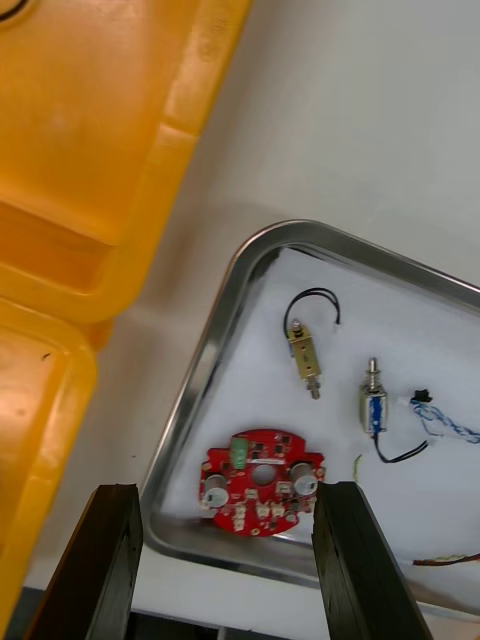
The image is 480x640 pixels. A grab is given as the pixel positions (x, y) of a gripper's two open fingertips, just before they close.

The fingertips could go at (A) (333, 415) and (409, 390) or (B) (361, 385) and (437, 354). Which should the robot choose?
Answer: A

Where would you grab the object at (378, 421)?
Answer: [[344, 404], [398, 395]]

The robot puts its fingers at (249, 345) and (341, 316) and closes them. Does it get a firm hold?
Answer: Yes

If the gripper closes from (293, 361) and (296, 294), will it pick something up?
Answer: No

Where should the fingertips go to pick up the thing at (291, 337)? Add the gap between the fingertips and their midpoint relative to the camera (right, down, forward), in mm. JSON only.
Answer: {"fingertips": [[279, 370], [330, 351]], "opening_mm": 35, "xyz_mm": [48, 33, 255]}

